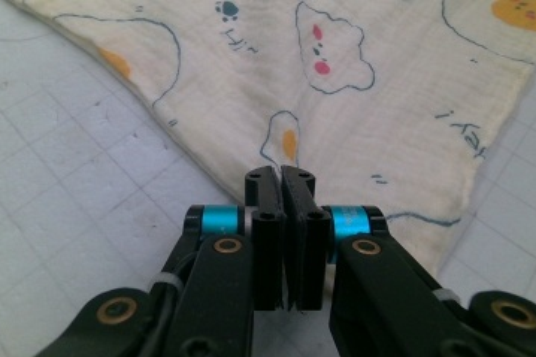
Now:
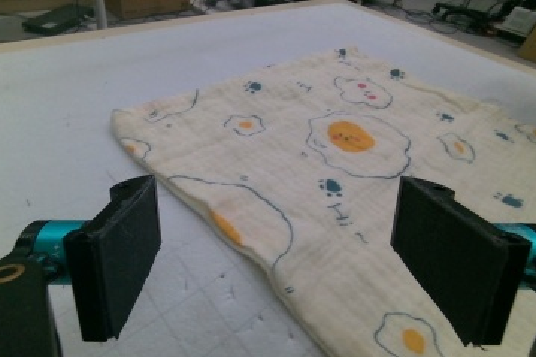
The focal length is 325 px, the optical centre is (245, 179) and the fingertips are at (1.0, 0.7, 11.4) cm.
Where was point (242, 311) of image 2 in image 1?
[116, 131]
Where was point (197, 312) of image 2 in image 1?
[67, 138]
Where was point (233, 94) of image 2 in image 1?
out of view
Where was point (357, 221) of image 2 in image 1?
[251, 45]
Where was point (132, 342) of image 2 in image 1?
out of view
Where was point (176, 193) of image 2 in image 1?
[64, 33]
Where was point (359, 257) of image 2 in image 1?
[254, 81]
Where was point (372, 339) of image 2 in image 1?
[258, 153]
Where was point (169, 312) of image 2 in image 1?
[37, 141]
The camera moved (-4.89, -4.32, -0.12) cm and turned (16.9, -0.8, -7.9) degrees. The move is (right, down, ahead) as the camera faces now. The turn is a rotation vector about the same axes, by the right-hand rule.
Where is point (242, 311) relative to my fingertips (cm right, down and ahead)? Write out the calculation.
Same point in image 1: (116, 131)
Lens distortion: small
Without the rotation = (116, 131) rotated by (-16.9, 0.8, 7.9) degrees = (123, 210)
Shift in x = 123 - 242 = -119 px
Pixels from centre = 123 - 245 = -122 px
Depth = (focal length × move right - pixels from centre × move ahead) / shift = (325 × (-4.89) - (-122) × (-0.12)) / (-119) = (-1589.25 - 14.64) / (-119) = -1603.89 / (-119) = 13.5 cm
Right of the camera = (x - centre x) × depth / focal length = (242 - 245) × 13.5 / 325 = -0.1 cm
Down from the camera = (y - centre y) × depth / focal length = (311 - 179) × 13.5 / 325 = 5.5 cm
Offset = (right, down, depth) - fingertips = (-0.1, 5.5, 13.5) - (1.0, 0.7, 11.4) = (-1.1, 4.8, 2.1) cm
If I closed now, would that point be between the fingertips? no
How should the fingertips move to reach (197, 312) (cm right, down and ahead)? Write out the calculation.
Same point in image 1: (67, 138)
Lens distortion: small
Without the rotation = (67, 138) rotated by (-16.9, 0.8, 7.9) degrees = (74, 211)
Shift in x = 74 - 197 = -123 px
Pixels from centre = 74 - 245 = -171 px
Depth = (focal length × move right - pixels from centre × move ahead) / shift = (325 × (-4.89) - (-171) × (-0.12)) / (-123) = (-1589.25 - 20.52) / (-123) = -1609.77 / (-123) = 13.1 cm
Right of the camera = (x - centre x) × depth / focal length = (197 - 245) × 13.1 / 325 = -1.9 cm
Down from the camera = (y - centre y) × depth / focal length = (312 - 179) × 13.1 / 325 = 5.4 cm
Offset = (right, down, depth) - fingertips = (-1.9, 5.4, 13.1) - (1.0, 0.7, 11.4) = (-2.9, 4.7, 1.7) cm
If I closed now, would that point be between the fingertips? no
